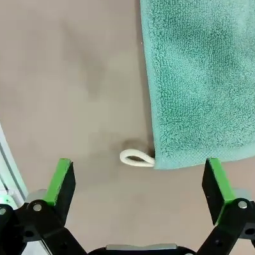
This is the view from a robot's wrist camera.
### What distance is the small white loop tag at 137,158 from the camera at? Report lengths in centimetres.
Around 20 centimetres.

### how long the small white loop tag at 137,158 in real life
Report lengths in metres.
Around 0.03 metres.

